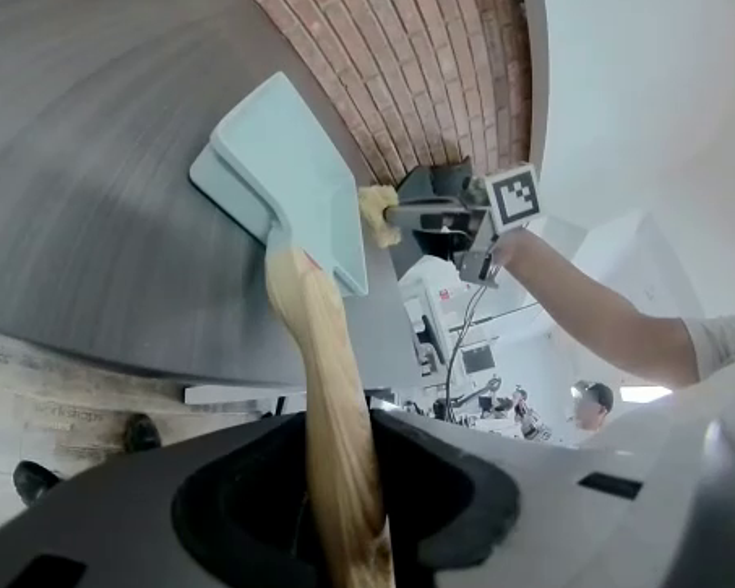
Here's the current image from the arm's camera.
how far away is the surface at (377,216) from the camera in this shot It's roughly 317 mm from the lens.
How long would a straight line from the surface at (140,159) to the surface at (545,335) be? Best guess: 4232 mm.
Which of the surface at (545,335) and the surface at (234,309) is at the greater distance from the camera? It's the surface at (545,335).
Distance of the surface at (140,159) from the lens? About 73 mm.
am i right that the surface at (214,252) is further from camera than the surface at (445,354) no
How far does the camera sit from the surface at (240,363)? I'd say 101 mm.
